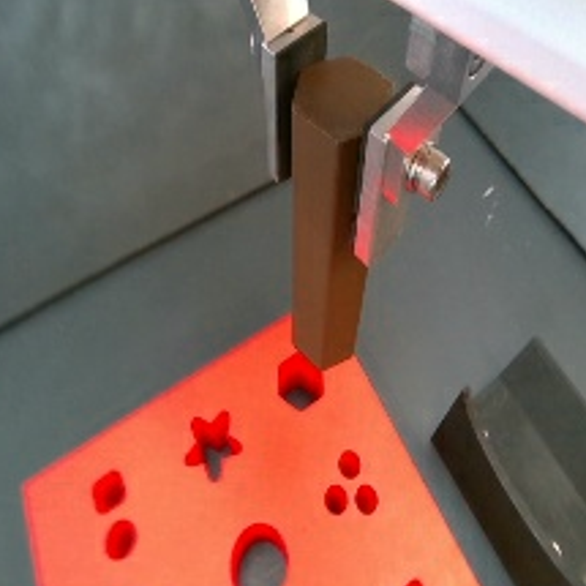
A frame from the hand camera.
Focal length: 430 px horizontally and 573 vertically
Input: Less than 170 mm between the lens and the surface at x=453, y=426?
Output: No.
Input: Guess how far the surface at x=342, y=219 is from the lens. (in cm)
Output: Approximately 14 cm.
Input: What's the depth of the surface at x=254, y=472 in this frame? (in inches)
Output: Approximately 11 in.
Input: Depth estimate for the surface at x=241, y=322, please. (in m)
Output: Approximately 0.39 m.
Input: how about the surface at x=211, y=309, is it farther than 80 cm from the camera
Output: No.
